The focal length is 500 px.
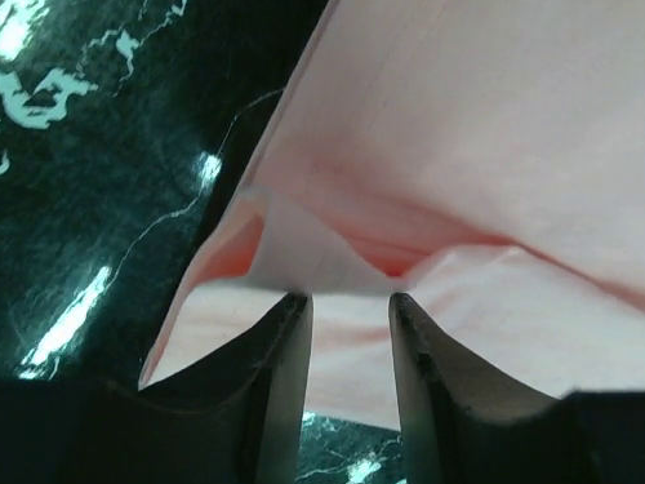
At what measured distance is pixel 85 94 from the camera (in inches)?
5.37

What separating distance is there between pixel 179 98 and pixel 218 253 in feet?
0.15

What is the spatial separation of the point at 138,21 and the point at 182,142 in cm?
3.4

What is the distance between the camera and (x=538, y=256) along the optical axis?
18.9cm

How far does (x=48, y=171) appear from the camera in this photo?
149 millimetres

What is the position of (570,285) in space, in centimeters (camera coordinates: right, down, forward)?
(10.1, 1.8, 19.8)

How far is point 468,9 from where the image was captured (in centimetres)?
12.6

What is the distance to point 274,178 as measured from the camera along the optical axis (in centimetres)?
15.7

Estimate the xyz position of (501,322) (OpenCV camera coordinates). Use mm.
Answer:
(75, 33, 205)

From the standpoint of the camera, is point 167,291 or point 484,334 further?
point 484,334

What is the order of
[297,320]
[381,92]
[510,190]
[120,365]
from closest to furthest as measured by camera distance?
[297,320]
[381,92]
[510,190]
[120,365]

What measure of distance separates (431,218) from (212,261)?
7.5 cm

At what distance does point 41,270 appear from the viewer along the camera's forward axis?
17.1 centimetres

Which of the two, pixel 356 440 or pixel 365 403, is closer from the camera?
pixel 365 403

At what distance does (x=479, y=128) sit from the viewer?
15.1 centimetres

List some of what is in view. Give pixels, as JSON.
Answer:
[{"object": "shirt", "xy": [303, 254]}]

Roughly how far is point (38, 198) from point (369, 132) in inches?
3.95

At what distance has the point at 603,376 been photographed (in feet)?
0.79
